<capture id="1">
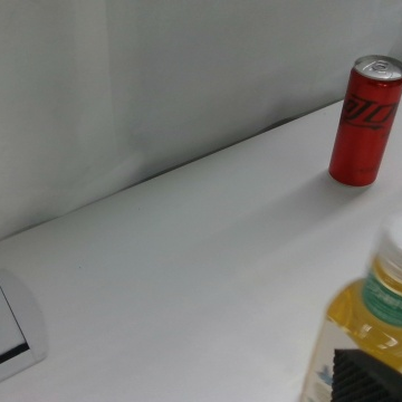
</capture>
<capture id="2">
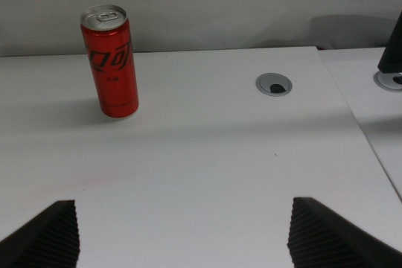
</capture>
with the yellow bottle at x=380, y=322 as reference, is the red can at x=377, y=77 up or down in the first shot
up
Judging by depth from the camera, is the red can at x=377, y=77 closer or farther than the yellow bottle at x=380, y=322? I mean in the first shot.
farther
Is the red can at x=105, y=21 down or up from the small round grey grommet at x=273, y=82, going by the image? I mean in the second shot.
up
